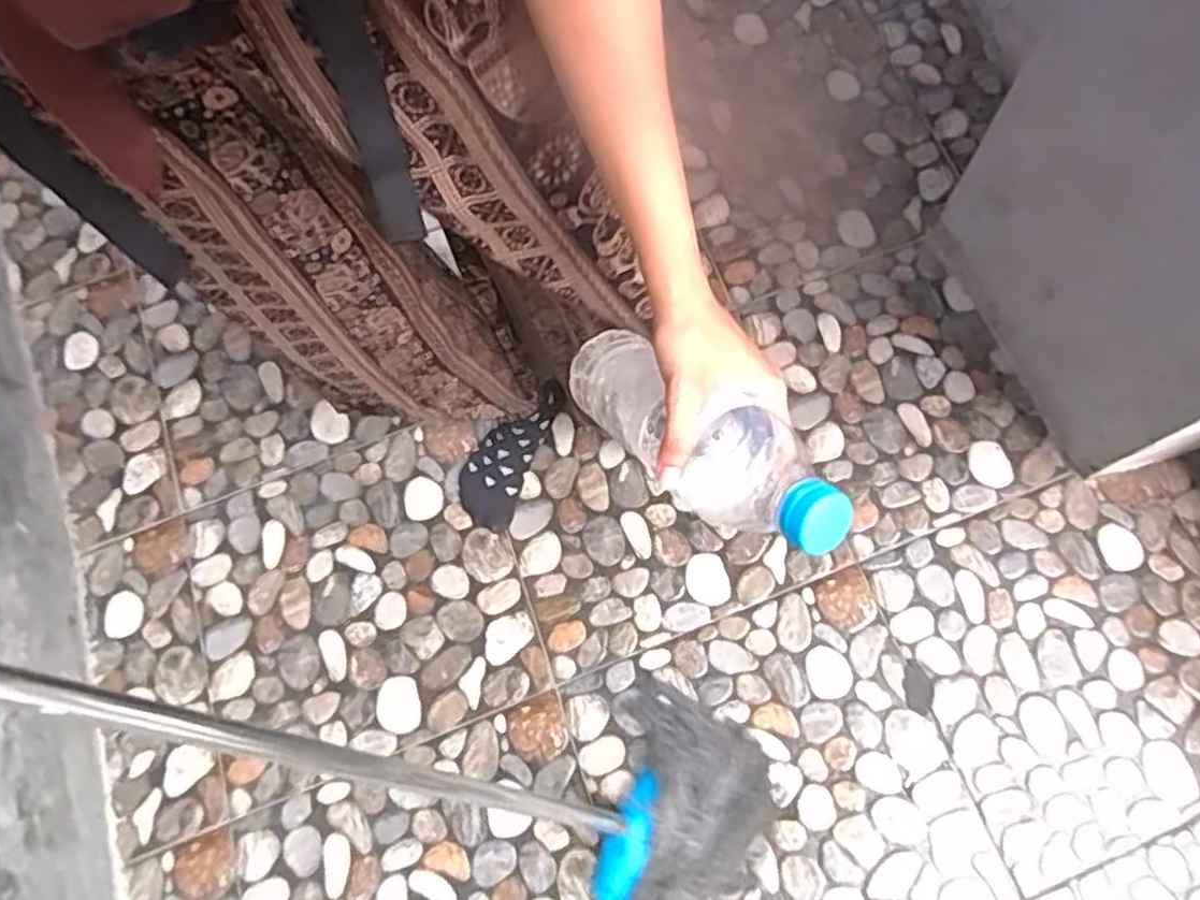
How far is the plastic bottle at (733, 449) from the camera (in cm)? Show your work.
Endpoints: (570, 366), (850, 530)
Real size: about 18.5 cm
Size in the image = sqrt((850 - 570)^2 + (530 - 366)^2) = 324 px
Focal length: about 760 px
Depth = focal length * real size / size in the image = 760 * 18.5 / 324 = 43.4 cm
